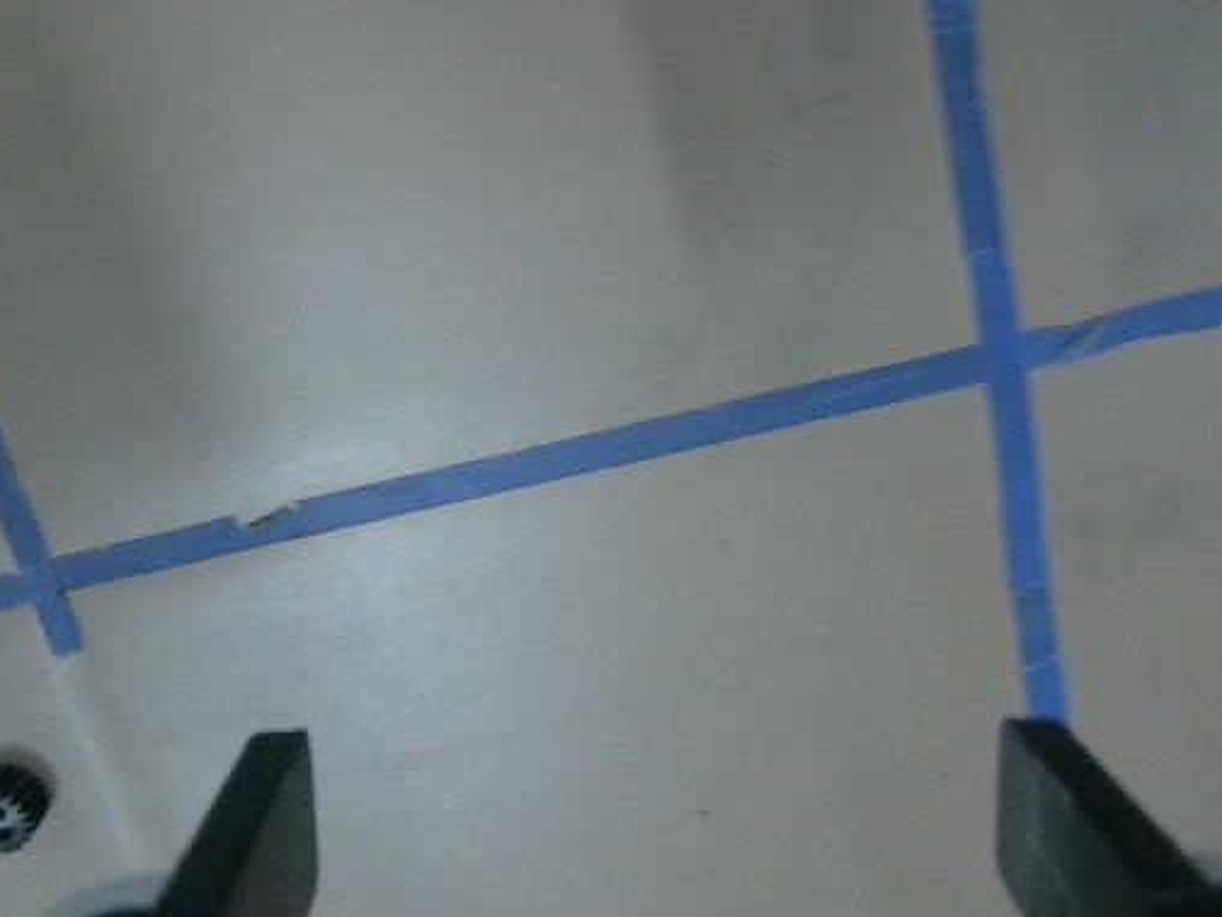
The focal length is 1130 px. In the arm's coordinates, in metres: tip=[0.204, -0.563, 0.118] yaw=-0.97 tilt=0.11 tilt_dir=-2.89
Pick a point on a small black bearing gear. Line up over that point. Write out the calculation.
Small black bearing gear: pixel (3, 806)
Going straight down, the gripper lands at: (632, 471)
Gap right in the picture ≈ -0.172 m
Gap up in the picture ≈ -0.095 m
Picture right, in the arm's axes = (cos(yaw), sin(yaw)) = (cos(-0.97), sin(-0.97)) = (0.565, -0.825)
Picture up, in the arm's axes = (-sin(yaw), cos(yaw)) = (0.825, 0.565)
Move = gap right × picture right + gap up × picture up = -0.172 × (0.565, -0.825) + (-0.095) × (0.825, 0.565) = (-0.176, 0.088) m
Target = tip + move = (0.204, -0.563) + (-0.176, 0.088) = (0.028, -0.475) m
Length of the move = √((-0.176)² + 0.088²) = 0.197 m
Lined up before moving (within 0.02 m)? 0.197 ≥ 0.02, so no
